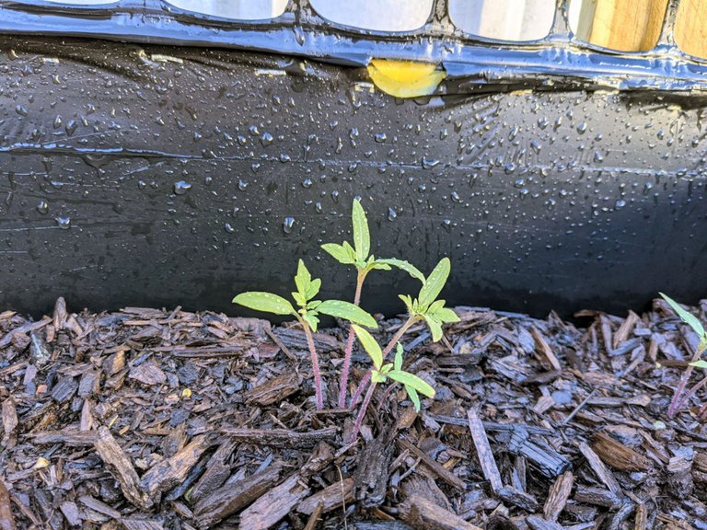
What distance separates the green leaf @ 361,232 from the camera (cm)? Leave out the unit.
17.6
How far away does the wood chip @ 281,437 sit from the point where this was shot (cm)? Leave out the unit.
18.2
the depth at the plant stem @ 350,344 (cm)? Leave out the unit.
18.6
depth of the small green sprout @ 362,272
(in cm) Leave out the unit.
17.6
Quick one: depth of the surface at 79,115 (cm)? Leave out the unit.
21.9
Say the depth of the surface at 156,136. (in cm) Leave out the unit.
22.7
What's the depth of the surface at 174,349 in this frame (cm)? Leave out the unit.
22.6
